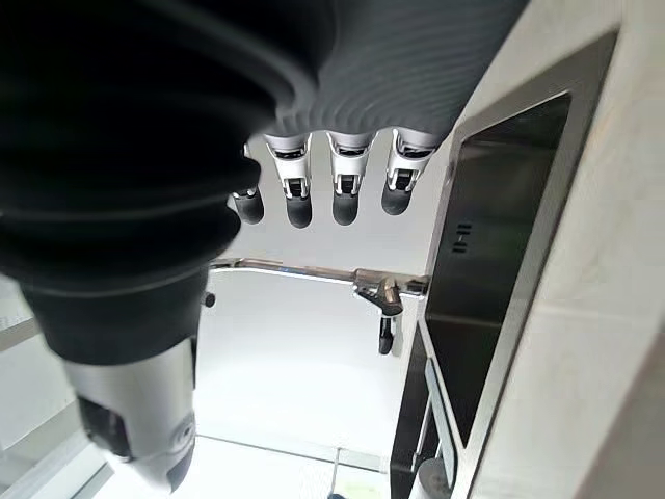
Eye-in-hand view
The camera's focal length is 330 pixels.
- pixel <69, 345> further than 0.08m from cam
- No
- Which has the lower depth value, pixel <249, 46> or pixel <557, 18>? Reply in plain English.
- I'd say pixel <249, 46>.
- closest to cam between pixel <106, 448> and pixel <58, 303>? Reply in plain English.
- The nearer one is pixel <58, 303>.
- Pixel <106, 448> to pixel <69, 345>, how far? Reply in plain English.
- That's roughly 0.035m.
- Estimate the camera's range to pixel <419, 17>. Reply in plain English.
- I'd estimate 0.060m.
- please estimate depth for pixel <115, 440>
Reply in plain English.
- Roughly 0.076m.
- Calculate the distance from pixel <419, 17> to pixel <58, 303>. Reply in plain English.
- My estimate is 0.082m.
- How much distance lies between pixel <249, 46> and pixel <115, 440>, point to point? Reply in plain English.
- Best guess: 0.086m.
